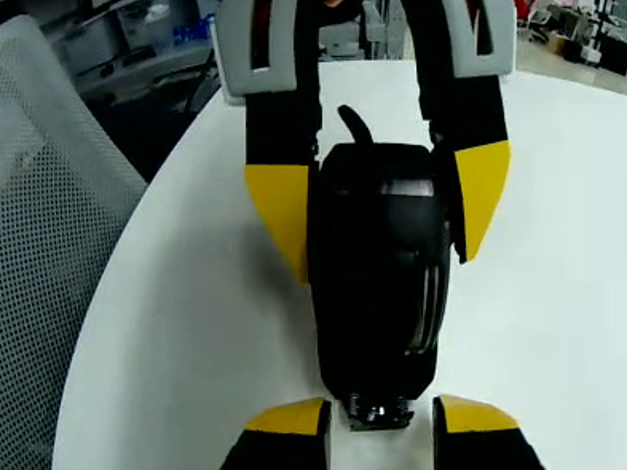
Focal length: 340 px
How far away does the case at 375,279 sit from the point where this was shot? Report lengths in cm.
9.9 cm
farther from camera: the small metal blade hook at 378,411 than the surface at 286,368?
no
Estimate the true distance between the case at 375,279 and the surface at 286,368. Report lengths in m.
0.078 m
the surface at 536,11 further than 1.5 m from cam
yes
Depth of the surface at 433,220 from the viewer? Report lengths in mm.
96 mm
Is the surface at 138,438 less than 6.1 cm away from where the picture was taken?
no
